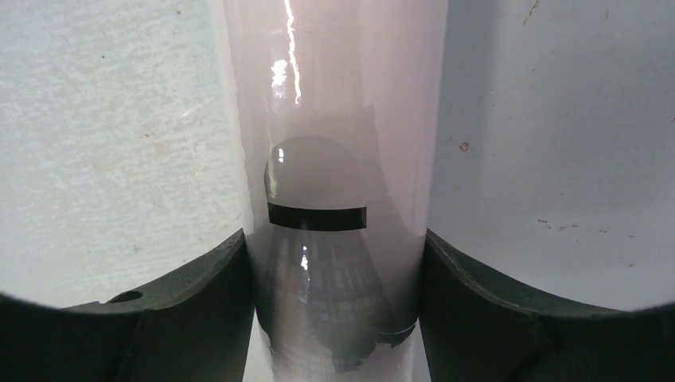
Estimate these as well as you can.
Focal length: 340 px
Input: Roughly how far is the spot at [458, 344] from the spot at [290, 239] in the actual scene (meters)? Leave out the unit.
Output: 0.052
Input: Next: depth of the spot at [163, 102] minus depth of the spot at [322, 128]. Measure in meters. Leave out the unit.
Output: 0.055
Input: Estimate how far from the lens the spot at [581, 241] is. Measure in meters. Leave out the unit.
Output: 0.167
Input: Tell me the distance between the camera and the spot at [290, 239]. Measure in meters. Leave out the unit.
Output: 0.097
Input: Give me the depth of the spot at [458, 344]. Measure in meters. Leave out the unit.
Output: 0.089
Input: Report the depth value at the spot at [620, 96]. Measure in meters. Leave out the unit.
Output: 0.138
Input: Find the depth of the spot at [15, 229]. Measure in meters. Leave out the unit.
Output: 0.163
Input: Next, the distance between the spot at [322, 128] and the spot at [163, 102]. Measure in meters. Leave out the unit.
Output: 0.089
